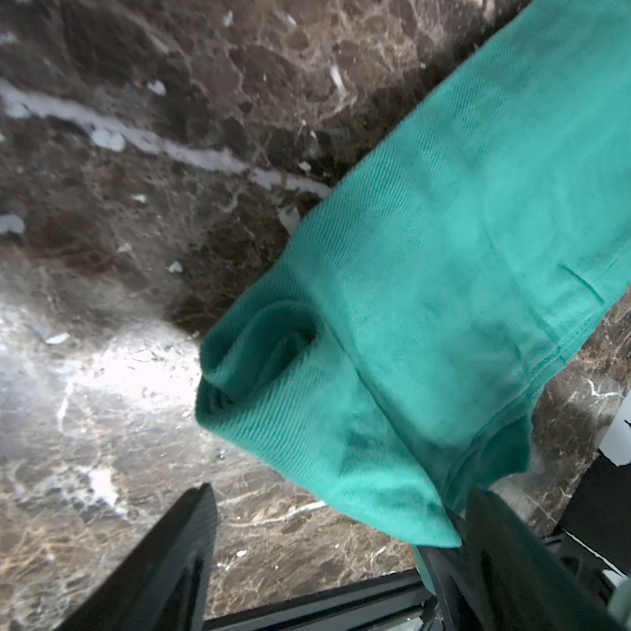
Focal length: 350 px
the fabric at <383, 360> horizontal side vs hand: right
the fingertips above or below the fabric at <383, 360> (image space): below
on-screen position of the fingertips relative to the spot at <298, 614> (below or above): above
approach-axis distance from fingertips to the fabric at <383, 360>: 8.6cm
